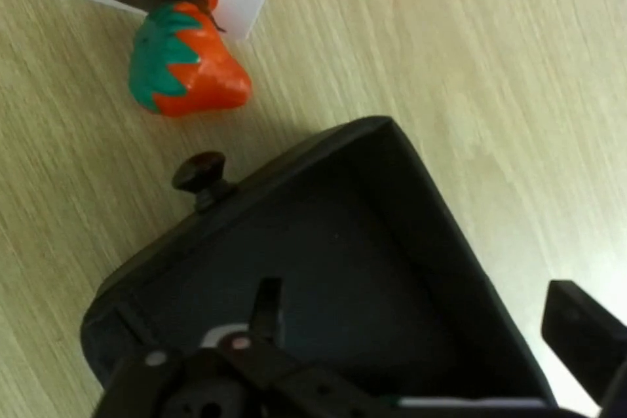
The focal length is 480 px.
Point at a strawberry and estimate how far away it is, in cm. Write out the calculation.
Pixel: (189, 63)
Endpoints: (129, 67), (229, 51)
Apparent span = sqrt((229 - 129)^2 + (67 - 51)^2) = 101 px
True span ≈ 3.9 cm
Depth = focal length * true span / apparent span = 480 * 3.9 / 101 = 18.5 cm
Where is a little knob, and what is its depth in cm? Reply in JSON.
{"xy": [200, 171], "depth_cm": 18.4}
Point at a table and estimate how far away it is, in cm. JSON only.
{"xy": [40, 209], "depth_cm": 20.5}
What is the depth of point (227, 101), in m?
0.211
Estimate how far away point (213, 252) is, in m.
0.224
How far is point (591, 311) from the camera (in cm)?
13.4
